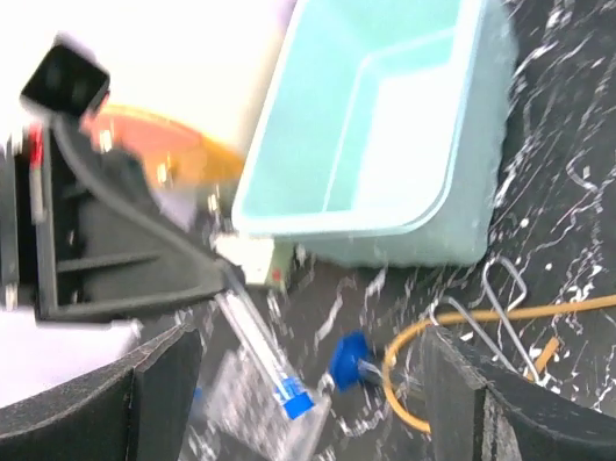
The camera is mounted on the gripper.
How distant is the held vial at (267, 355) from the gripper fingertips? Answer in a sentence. From the end effector fingertips to the held vial at (267, 355) it is 3 inches.
